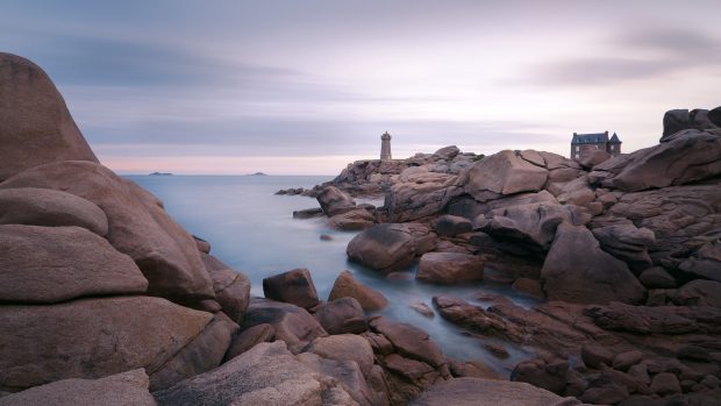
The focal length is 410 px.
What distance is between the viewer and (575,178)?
22.8m

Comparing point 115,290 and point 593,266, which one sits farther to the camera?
point 593,266

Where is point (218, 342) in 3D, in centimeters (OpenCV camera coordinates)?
(-223, 218, 647)

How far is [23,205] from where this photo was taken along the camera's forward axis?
18.3ft

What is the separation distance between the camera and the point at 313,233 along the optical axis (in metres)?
29.3

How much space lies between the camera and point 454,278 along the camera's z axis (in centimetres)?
1596

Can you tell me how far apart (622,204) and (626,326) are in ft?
28.4

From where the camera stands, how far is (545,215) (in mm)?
15883

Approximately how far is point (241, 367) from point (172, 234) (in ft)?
12.8

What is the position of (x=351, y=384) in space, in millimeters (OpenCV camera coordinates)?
(-117, 2443, 5574)

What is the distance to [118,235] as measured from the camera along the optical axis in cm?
632

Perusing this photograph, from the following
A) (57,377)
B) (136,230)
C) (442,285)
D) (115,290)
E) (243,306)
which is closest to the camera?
(57,377)

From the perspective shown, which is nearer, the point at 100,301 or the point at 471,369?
the point at 100,301

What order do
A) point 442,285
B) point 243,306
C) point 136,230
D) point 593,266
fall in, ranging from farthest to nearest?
point 442,285 > point 593,266 > point 243,306 > point 136,230

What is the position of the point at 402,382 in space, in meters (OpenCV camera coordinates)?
(0.82, 3.47, 8.03)

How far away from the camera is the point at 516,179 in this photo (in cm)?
2216

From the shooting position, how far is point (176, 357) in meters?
5.62

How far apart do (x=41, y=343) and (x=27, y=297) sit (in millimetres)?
580

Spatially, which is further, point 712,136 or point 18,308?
point 712,136

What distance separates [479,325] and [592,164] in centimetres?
1620

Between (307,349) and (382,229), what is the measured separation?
1214 centimetres

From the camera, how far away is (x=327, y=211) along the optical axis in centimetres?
3425

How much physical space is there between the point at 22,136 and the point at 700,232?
19.3 m
